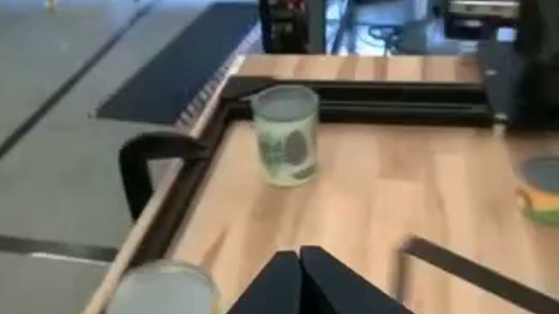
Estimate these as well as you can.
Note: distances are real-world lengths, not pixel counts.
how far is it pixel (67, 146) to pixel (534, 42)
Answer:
2096 mm
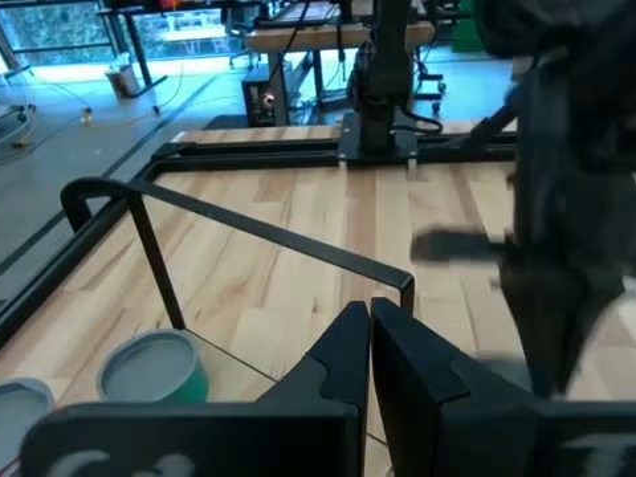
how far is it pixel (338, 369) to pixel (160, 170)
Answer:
715 mm
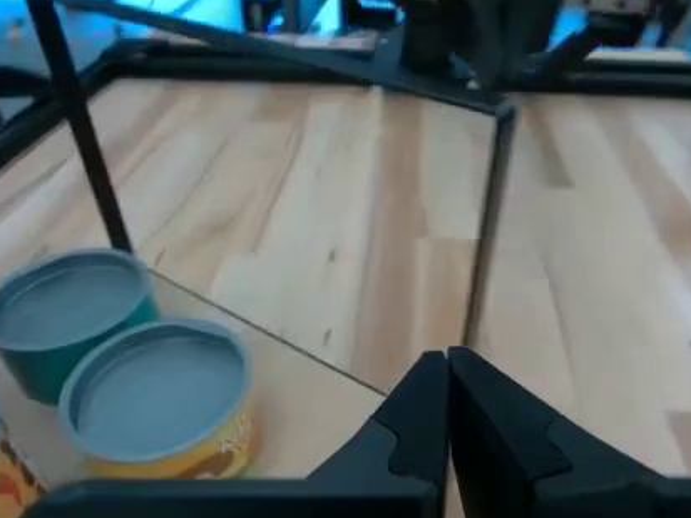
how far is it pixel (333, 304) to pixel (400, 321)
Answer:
44 mm
